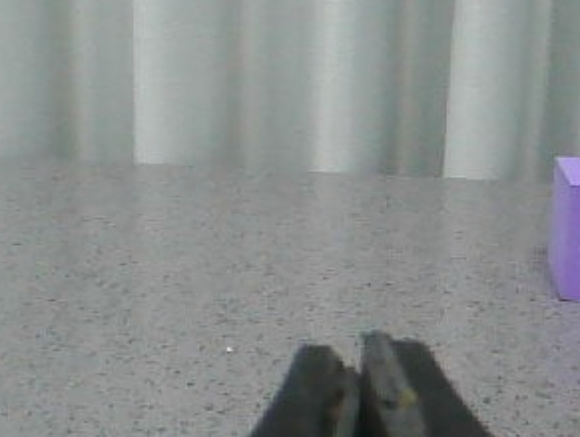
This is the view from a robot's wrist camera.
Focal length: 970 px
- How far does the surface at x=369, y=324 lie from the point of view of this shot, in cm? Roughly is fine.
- 45 centimetres from the camera.
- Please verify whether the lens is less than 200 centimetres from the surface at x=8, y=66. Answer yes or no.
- Yes
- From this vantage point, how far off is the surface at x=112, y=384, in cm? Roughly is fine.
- I'd say 39 centimetres.
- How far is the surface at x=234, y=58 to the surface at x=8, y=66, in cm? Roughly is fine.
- It's about 17 centimetres.
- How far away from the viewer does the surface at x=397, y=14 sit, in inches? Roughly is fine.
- 28 inches or so.
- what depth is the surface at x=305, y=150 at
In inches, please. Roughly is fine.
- The camera is 29 inches from the surface at x=305, y=150.
